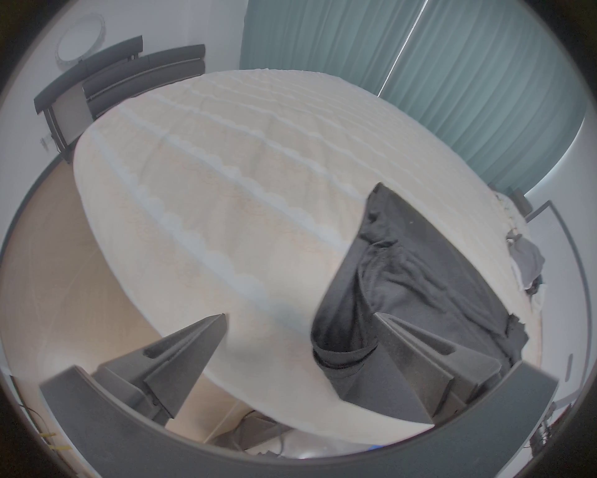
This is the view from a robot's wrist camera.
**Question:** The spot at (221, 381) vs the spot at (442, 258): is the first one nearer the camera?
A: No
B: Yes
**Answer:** B

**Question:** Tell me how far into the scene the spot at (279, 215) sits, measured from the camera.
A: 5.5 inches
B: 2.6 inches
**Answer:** A

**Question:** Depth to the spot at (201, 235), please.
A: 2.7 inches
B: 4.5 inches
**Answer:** B

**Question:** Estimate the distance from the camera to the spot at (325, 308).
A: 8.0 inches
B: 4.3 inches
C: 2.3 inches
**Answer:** B

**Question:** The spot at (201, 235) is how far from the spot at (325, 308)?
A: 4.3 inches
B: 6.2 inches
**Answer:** A

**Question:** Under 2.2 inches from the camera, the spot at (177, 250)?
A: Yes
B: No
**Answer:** B

